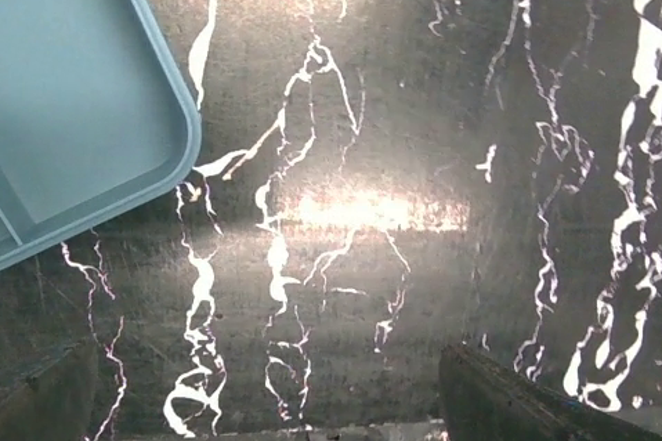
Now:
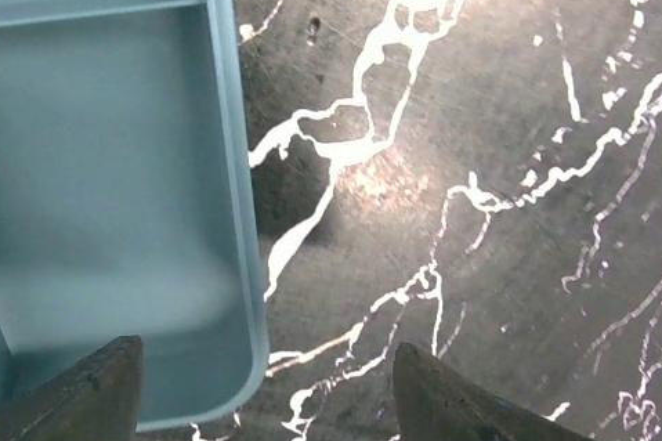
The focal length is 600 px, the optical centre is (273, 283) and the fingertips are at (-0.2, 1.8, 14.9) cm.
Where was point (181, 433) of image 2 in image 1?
[179, 253]
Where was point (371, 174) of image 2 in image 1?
out of view
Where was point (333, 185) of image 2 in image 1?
out of view
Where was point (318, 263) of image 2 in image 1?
[228, 62]
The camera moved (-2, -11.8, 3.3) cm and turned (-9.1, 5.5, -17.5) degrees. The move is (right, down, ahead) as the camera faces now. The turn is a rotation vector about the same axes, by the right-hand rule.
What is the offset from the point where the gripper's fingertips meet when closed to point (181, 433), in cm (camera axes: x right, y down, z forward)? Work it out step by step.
In image 1: (179, 253)
Lens distortion: small
Without the rotation = (179, 253) rotated by (9.1, -5.5, 17.5) degrees = (146, 118)
Parallax in y = 118 - 433 = -315 px
Pixels from centre = 118 - 283 = -165 px
Depth = (focal length * move down - pixels from centre * move ahead) / parallax = (600 * (-11.8) - (-165) * 3.3) / (-315) = (-7080 - (-544.5)) / (-315) = -6535.5 / (-315) = 20.7 cm
Right of the camera = (x - centre x) * depth / focal length = (181 - 273) * 20.7 / 600 = -3.2 cm
Down from the camera = (y - centre y) * depth / focal length = (433 - 283) * 20.7 / 600 = 5.2 cm
Offset = (right, down, depth) - fingertips = (-3.2, 5.2, 20.7) - (-0.2, 1.8, 14.9) = (-3.0, 3.4, 5.8) cm
If I closed now, would that point be between the fingertips? no
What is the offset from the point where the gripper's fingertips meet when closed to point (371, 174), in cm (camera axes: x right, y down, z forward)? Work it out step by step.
In image 1: out of view, so can't triangulate
Depth by eye ≈ 16.6 cm
Right of the camera = (x - centre x) * depth / focal length = (371 - 273) * 16.6 / 600 = 2.7 cm
Down from the camera = (y - centre y) * depth / focal length = (174 - 283) * 16.6 / 600 = -3.0 cm
Offset = (right, down, depth) - fingertips = (2.7, -3.0, 16.6) - (-0.2, 1.8, 14.9) = (2.9, -4.8, 1.7) cm
If I closed now, would that point be between the fingertips? no
